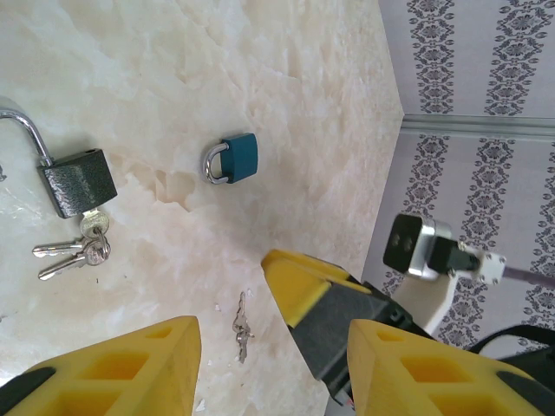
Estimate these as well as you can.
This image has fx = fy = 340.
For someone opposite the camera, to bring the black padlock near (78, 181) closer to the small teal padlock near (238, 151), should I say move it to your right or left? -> left
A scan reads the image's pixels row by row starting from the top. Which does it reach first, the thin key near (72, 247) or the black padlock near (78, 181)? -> the black padlock
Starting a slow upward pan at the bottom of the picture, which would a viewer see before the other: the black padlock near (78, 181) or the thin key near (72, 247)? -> the thin key
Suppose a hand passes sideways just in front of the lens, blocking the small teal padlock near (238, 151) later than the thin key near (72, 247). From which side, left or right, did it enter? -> left
